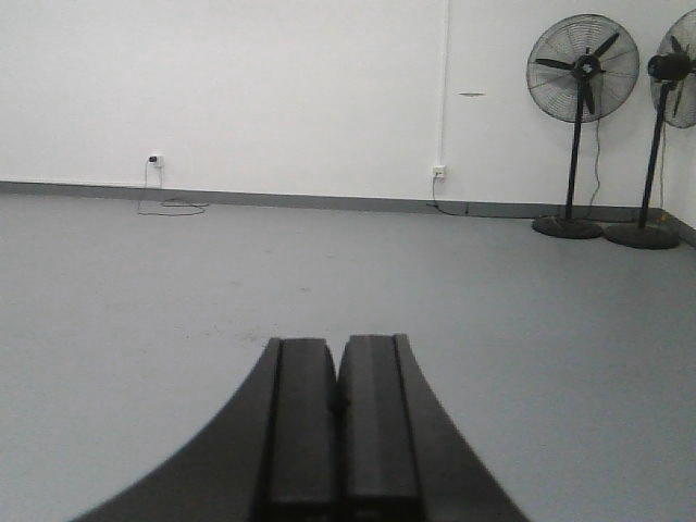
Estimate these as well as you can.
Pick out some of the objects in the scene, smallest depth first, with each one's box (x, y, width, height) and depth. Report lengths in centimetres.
black pedestal fan: [606, 10, 90, 239], 287.3 cm
black pedestal fan: [527, 14, 112, 225], 309.9 cm
white wall power outlet: [432, 165, 14, 16], 366.0 cm
white wall power outlet: [148, 154, 16, 15], 407.8 cm
black power cord: [137, 159, 73, 58], 410.0 cm

